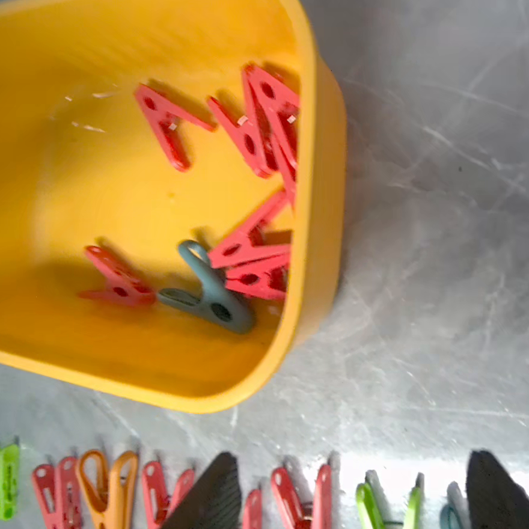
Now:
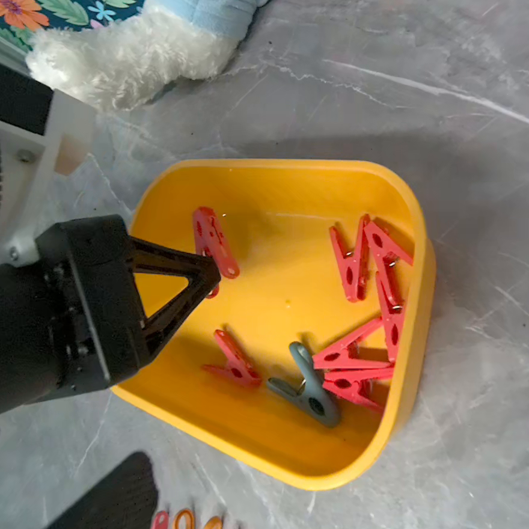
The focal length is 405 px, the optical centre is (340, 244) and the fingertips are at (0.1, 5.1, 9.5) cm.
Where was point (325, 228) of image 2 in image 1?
[203, 93]
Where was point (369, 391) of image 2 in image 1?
[282, 281]
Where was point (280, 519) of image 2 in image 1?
[201, 439]
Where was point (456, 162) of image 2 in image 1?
out of view
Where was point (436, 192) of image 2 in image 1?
[338, 12]
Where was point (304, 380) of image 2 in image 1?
[202, 283]
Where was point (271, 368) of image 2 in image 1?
[166, 278]
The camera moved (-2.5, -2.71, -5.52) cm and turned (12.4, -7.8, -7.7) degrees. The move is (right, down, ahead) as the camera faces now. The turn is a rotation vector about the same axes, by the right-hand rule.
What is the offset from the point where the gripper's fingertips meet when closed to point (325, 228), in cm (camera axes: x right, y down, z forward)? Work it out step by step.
Match in image 1: (203, 93)
Lens distortion: small, but non-square pixels can throw off triangulation
Estimated depth ≈ 30.6 cm
Right of the camera = (x − centre x) × depth / focal length = (325 − 340) × 30.6 / 405 = -1.1 cm
Down from the camera = (y − centre y) × depth / focal length = (228 − 244) × 30.6 / 405 = -1.2 cm
From the fingertips = (right, down, depth) − fingertips = (-1.1, -1.2, 30.6) − (0.1, 5.1, 9.5) = (-1.2, -6.3, 21.1) cm
Between the fingers? no
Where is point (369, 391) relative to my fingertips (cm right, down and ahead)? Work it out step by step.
Match in image 1: (282, 281)
Lens distortion: small
Without the rotation = (282, 281) rotated by (-12.4, 7.8, 7.7) degrees = (326, 367)
Shift in x = 326 − 369 = -43 px
Pixels from centre = 326 − 340 = -14 px
Depth = (focal length × move right − pixels from centre × move ahead) / shift = (405 × (-2.5) − (-14) × (-5.52)) / (-43) = (-1012.5 − 77.28) / (-43) = -1089.78 / (-43) = 25.3 cm
Right of the camera ≈ 1.8 cm
Down from the camera ≈ 8.6 cm
From the fingertips = (right, down, depth) − fingertips = (1.8, 8.6, 25.3) − (0.1, 5.1, 9.5) = (1.7, 3.5, 15.8) cm
Between the fingers? no
